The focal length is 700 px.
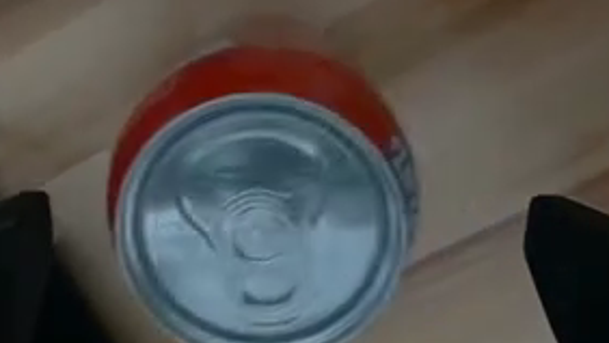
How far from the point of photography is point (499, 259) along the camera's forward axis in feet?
0.896

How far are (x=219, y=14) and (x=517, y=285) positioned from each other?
0.494 ft

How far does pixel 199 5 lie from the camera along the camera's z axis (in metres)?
0.241

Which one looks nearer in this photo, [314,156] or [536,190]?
[314,156]

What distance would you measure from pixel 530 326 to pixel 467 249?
0.132 ft

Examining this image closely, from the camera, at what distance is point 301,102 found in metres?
0.133

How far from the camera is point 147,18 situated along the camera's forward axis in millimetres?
241

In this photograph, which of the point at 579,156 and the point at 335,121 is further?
the point at 579,156

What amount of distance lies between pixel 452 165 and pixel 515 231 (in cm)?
3.5

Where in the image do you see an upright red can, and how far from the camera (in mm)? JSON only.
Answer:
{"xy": [260, 227], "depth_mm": 138}

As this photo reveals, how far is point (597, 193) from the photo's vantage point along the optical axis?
0.877 ft

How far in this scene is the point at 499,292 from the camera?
27.7cm

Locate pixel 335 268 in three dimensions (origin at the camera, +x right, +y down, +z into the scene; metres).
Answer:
(0.006, 0.019, 0.141)

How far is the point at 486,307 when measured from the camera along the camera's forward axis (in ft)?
0.913

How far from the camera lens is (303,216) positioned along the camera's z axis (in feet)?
0.453

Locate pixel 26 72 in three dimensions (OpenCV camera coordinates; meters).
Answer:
(-0.102, -0.036, 0.245)

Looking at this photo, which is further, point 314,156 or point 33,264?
point 314,156

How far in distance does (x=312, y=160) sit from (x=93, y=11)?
5.53 inches
